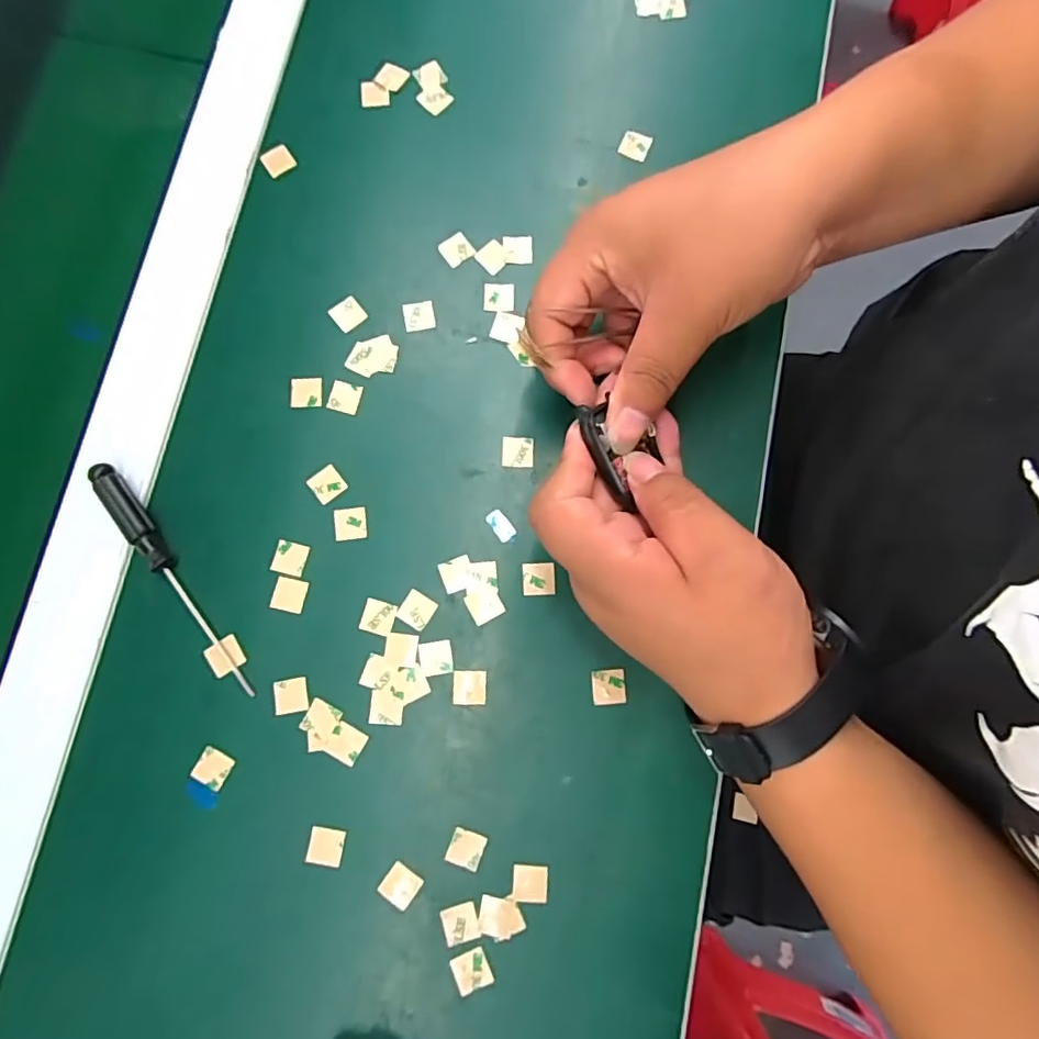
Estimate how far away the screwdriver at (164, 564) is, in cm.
29.0
